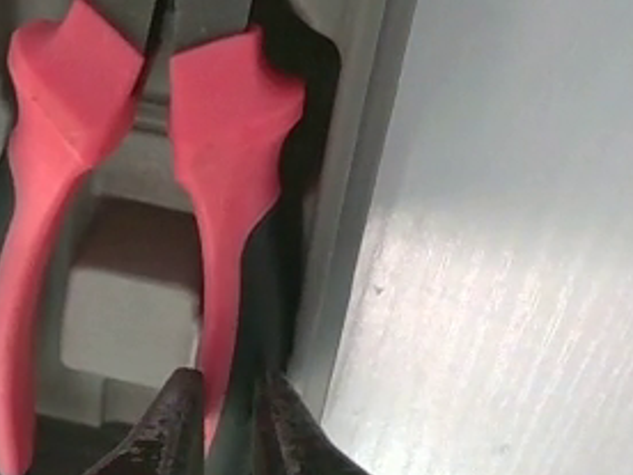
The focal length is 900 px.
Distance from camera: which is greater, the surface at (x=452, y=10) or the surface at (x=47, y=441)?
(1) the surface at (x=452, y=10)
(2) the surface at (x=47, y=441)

2

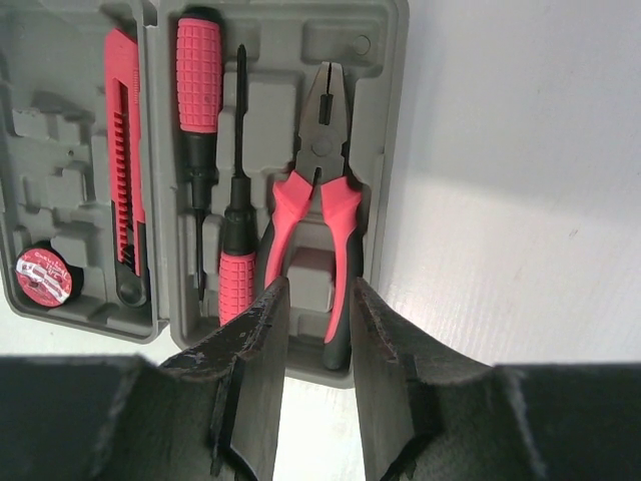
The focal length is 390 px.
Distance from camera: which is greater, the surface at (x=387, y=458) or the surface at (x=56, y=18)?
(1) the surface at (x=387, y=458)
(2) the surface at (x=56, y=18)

2

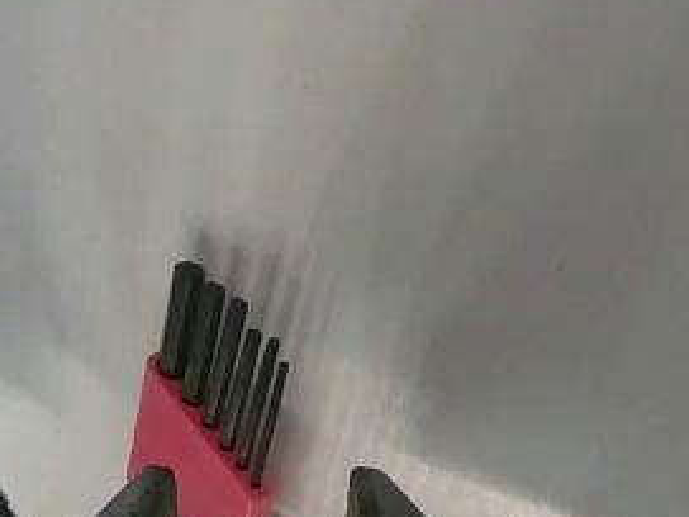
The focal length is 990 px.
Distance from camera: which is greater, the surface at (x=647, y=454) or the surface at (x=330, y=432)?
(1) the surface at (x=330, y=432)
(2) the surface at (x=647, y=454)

1

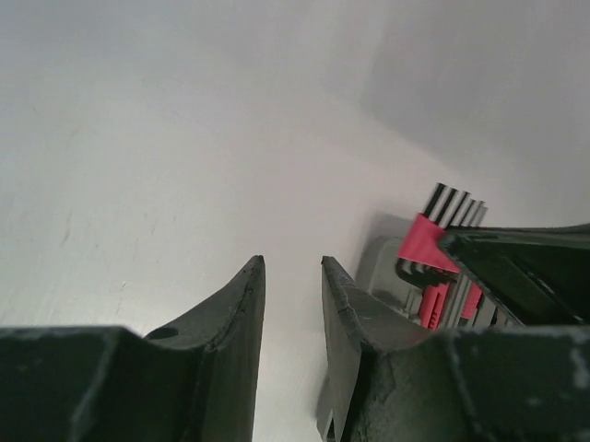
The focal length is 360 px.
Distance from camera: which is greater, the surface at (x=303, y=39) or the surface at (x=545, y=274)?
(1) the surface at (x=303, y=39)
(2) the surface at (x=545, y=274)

1

